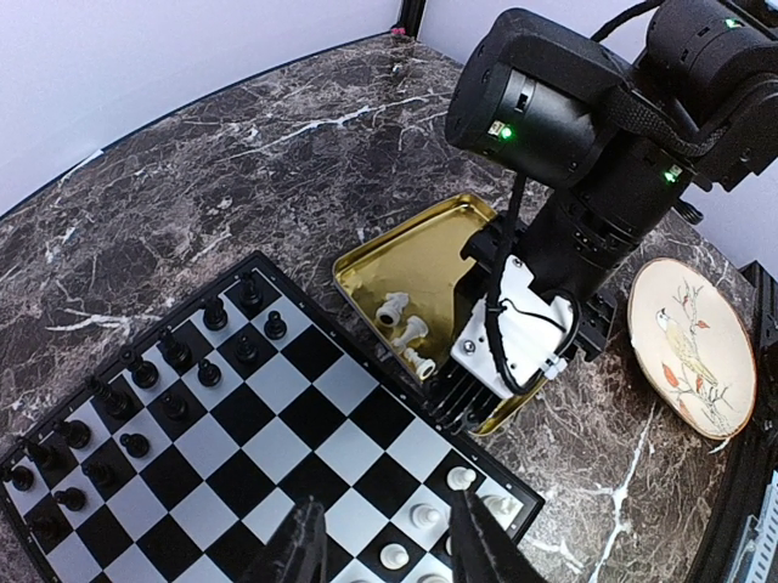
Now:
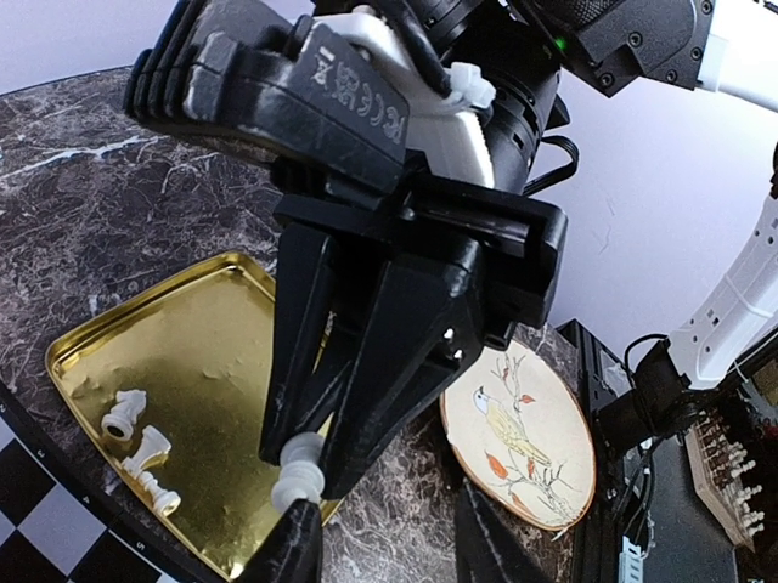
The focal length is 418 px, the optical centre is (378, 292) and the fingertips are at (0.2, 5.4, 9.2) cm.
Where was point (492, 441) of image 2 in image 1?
[669, 354]
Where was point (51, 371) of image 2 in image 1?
[336, 280]
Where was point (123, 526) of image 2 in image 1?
[392, 382]
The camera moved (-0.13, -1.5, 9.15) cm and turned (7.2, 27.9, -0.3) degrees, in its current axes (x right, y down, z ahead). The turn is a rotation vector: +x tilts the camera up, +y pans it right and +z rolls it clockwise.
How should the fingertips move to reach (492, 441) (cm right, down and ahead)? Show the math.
Same point in image 1: (669, 354)
Lens distortion: too large to triangulate
Depth ~ 32.4 cm
Right of the camera ~ 9.5 cm
Down from the camera ~ 12.4 cm
Offset = (right, down, depth) - fingertips = (9.5, 12.4, 32.4) - (0.2, 5.4, 9.2) = (9.3, 7.0, 23.2) cm
Is that point where the fingertips would close? no
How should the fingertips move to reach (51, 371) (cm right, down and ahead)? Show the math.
Same point in image 1: (336, 280)
Lens distortion: too large to triangulate
Depth ~ 17.7 cm
Right of the camera ~ -17.9 cm
Down from the camera ~ 4.3 cm
Offset = (right, down, depth) - fingertips = (-17.9, 4.3, 17.7) - (0.2, 5.4, 9.2) = (-18.1, -1.1, 8.5) cm
Is that point where the fingertips would close? no
